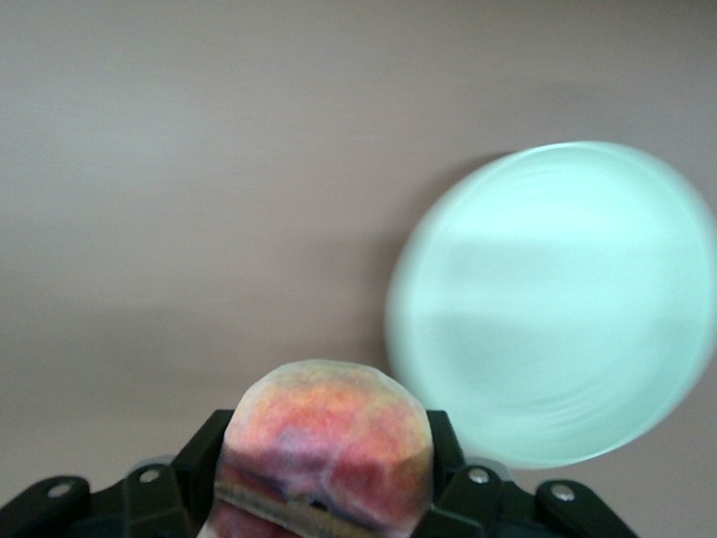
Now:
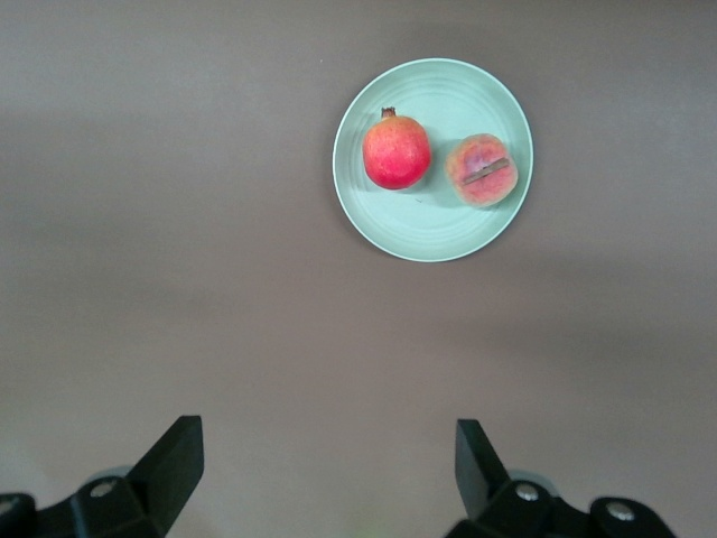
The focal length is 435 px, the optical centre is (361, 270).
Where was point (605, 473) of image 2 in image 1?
out of view
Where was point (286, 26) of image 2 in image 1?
[305, 77]
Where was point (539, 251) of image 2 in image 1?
[701, 425]
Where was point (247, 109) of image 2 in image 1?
[230, 219]
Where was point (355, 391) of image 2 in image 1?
out of view
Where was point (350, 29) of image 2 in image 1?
[419, 87]
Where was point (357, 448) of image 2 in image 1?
out of view
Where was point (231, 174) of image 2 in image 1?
[200, 333]
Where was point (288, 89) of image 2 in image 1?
[308, 185]
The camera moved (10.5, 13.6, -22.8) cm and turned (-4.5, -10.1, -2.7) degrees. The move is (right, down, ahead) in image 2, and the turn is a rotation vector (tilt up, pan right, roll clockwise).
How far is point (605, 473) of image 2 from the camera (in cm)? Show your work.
Match in image 1: out of view, so can't triangulate
Depth ≈ 59.2 cm
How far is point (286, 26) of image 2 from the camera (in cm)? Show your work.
Match in image 1: (305, 77)
Lens distortion: small
Corrected for the turn = (305, 77) rotated by (4.5, 10.1, 2.7) degrees = (392, 35)
Shift in x = 392 − 286 = 106 px
Pixels from centre = 392 − 361 = 31 px
Depth = (focal length × move right − pixels from centre × move ahead) ÷ shift = (435 × 10.5 − 31 × (-22.8)) ÷ 106 = (4567.5 − (-706.8)) ÷ 106 = 5274.3 ÷ 106 = 49.8 cm
